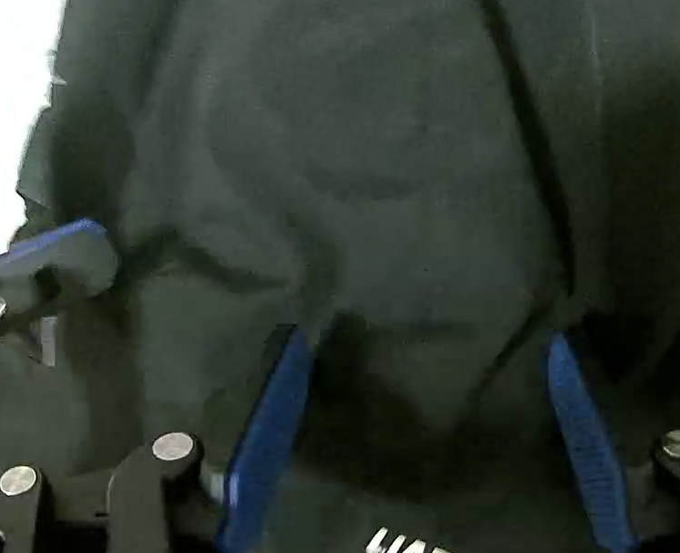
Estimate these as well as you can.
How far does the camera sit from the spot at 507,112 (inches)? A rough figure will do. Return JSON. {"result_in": 5}
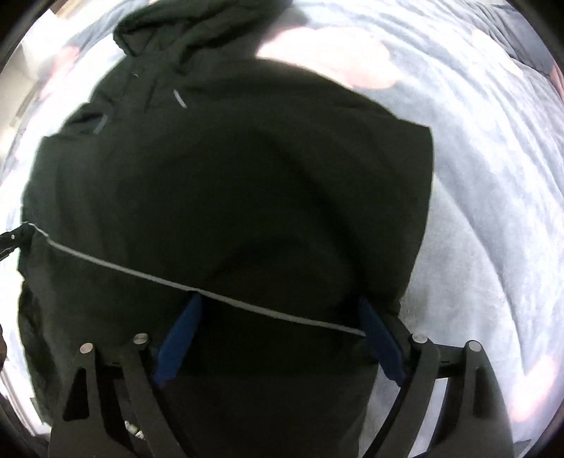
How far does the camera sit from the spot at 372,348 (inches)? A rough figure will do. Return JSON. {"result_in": 3}
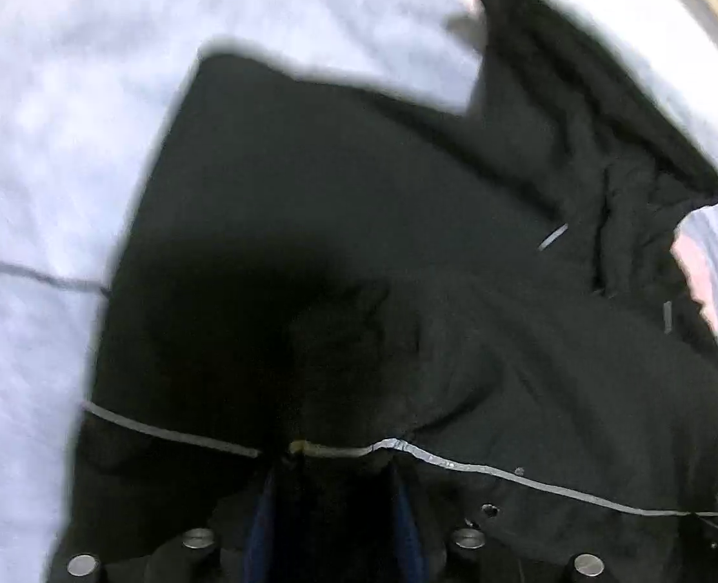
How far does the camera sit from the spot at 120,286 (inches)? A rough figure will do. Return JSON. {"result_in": 4}
